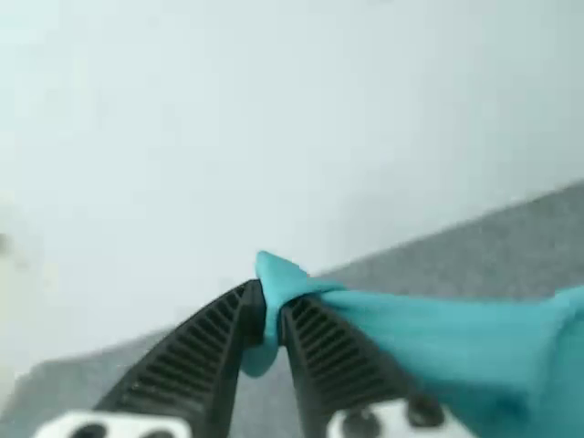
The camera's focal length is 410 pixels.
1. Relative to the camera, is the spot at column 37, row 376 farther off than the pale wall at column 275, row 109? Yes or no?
yes
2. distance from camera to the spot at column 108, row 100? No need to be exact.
47 cm
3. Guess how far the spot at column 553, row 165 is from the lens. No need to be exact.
61 cm
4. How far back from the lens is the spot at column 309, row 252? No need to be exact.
62 cm
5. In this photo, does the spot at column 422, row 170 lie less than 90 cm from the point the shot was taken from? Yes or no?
yes
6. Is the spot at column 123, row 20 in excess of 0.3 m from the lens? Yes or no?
yes
